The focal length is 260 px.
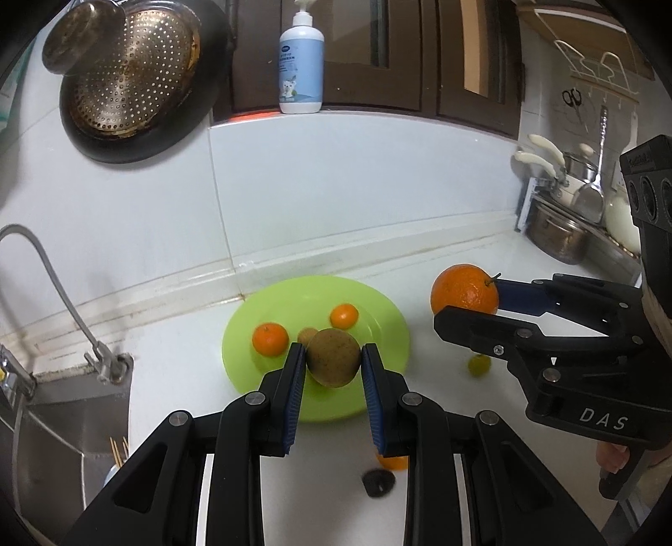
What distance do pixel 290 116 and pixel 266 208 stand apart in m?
0.129

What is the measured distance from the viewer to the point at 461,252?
0.487m

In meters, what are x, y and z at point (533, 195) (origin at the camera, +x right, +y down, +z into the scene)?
(0.526, -0.234, 0.503)

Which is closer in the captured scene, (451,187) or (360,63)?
(360,63)

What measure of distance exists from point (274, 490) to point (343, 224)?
1.191ft

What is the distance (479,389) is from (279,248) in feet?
1.082

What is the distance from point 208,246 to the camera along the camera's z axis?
0.326 meters

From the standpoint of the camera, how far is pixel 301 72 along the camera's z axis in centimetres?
24.3

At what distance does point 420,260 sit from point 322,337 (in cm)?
38.3

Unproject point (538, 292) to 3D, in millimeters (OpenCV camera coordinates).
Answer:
(116, 5, 113)

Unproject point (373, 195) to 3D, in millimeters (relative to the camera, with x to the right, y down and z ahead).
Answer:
(62, -141, 387)

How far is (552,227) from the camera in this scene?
0.459 metres

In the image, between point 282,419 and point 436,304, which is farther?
point 436,304

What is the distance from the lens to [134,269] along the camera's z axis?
0.949ft

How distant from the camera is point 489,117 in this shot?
0.449 metres

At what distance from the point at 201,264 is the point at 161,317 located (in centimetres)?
11.0

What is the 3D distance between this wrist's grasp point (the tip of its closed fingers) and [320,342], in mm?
16

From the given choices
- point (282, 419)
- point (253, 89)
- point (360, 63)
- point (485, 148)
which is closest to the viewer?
point (282, 419)

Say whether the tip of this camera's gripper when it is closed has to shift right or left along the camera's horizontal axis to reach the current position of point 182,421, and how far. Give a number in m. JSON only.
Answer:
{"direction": "left", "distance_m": 0.048}

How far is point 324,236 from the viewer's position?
1.297 feet

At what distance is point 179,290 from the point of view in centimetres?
32.7

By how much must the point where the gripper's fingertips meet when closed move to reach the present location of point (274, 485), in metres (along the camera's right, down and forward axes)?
(-0.053, 0.142, 0.042)

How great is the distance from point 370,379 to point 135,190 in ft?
1.099

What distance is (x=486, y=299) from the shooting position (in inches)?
4.84

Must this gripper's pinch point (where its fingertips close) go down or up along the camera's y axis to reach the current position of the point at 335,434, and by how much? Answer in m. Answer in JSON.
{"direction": "down", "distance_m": 0.107}

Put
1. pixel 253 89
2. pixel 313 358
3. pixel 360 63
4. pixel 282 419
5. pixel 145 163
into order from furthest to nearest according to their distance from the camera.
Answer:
pixel 360 63 > pixel 253 89 > pixel 145 163 > pixel 313 358 > pixel 282 419

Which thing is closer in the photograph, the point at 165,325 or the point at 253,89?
the point at 253,89
